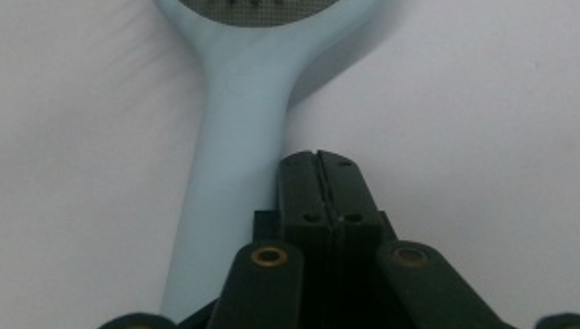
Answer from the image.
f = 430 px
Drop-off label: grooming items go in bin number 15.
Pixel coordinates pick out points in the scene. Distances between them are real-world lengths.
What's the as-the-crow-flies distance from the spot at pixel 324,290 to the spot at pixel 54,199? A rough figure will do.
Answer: Approximately 3 inches.
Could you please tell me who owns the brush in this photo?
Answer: I'm sorry, but I can't tell from the photo who owns the brush.
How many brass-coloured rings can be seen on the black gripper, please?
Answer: Two brass-coloured rings.
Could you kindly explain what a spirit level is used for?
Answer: A spirit level is used to check whether a surface is perfectly horizontal or vertical.
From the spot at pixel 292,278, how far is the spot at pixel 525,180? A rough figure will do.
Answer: Roughly 3 inches.
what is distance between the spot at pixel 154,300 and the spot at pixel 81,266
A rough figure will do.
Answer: Approximately 1 inch.
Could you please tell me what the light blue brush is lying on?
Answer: The light blue brush is lying on a plain whitish surface.
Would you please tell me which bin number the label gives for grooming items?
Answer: The label says grooming items go in bin number 15.
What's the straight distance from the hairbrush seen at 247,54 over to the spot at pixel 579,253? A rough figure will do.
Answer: Straight line: 4 inches.
